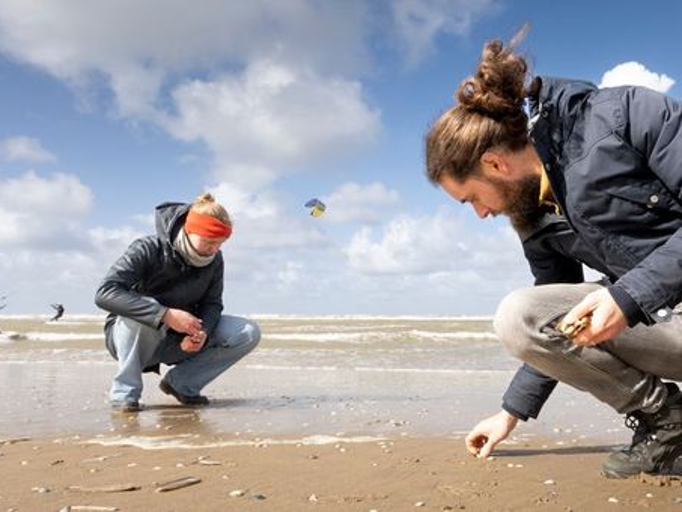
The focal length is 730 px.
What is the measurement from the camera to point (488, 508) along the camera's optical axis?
2205 mm

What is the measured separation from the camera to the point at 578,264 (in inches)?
119

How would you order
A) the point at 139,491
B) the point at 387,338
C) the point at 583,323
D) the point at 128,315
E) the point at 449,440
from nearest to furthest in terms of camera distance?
1. the point at 583,323
2. the point at 139,491
3. the point at 449,440
4. the point at 128,315
5. the point at 387,338

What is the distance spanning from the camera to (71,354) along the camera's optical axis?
40.5ft

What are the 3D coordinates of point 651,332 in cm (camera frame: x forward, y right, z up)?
(266, 118, -29)

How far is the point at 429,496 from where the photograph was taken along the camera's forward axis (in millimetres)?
2375

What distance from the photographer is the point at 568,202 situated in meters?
2.25

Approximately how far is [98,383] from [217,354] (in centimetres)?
202

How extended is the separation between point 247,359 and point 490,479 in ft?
28.9

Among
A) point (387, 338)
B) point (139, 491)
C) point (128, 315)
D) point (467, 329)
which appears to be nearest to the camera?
point (139, 491)

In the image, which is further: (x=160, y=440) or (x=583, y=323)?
(x=160, y=440)

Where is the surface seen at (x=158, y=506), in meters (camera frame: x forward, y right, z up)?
(2.37, -0.56, -0.79)

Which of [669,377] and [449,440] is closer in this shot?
[669,377]

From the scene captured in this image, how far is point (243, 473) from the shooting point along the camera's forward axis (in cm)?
281

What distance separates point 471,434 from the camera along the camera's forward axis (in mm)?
2977

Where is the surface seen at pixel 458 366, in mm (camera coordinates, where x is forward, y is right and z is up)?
(8958, 1467, -1377)

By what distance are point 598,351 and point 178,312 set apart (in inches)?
118

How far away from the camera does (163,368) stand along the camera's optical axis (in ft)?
35.4

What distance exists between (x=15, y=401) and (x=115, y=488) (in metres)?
3.39

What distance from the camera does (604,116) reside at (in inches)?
84.1

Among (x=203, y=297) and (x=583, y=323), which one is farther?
(x=203, y=297)

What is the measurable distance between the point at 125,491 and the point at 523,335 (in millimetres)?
1509

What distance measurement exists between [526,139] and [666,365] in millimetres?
1079
